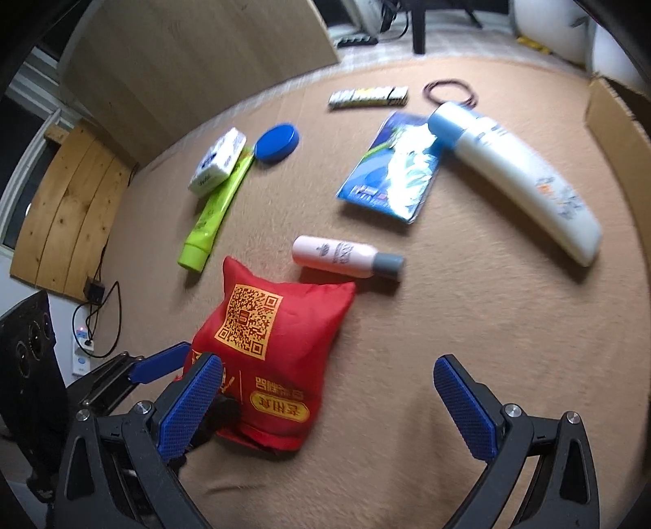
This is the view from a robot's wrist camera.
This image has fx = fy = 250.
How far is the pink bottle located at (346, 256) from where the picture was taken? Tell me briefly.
Roughly 14.8 cm.

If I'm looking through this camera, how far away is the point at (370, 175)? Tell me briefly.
About 16.9 cm.

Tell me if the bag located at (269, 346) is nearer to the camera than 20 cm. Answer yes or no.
Yes

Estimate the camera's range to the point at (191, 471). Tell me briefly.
About 17.5 cm.

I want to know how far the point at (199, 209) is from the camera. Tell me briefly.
About 26.8 cm.

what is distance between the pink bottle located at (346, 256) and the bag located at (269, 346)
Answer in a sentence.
That's roughly 6.8 cm.

